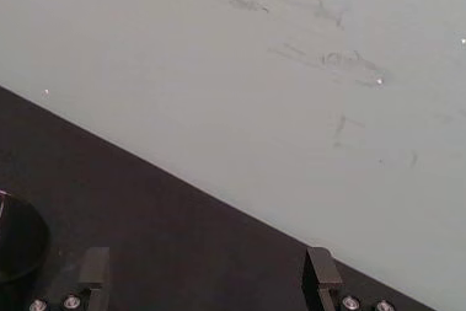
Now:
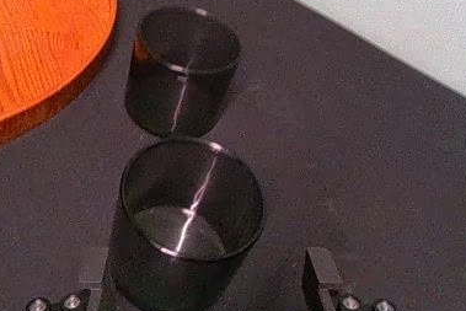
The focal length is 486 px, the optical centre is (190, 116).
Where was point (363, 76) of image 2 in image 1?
[192, 227]
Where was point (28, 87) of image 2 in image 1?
out of view
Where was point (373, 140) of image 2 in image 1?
[209, 306]
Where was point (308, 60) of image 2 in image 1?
[133, 217]
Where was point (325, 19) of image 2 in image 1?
[148, 164]
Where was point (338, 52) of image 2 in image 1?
[164, 201]
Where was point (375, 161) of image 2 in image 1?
out of view
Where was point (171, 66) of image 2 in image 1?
out of view
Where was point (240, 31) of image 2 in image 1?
[55, 190]
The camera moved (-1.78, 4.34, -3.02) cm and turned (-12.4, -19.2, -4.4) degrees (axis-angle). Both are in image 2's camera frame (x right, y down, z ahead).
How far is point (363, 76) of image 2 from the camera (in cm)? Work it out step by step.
Same point in image 1: (192, 227)
Lens distortion: small
Without the rotation = (192, 227) rotated by (12.4, 19.2, 4.4) degrees = (355, 129)
Disparity in y = 129 - 76 = 53 px
Pixels from centre = 129 - 116 = 13 px
Depth = (focal length * move down - pixels from centre * move ahead) / disparity = (486 * 4.34 - 13 * (-3.02)) / 53 = (2109.24 - (-39.26)) / 53 = 2148.5 / 53 = 40.5 cm
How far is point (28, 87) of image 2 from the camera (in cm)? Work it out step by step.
Same point in image 1: out of view, so can't triangulate
Depth ≈ 31.3 cm
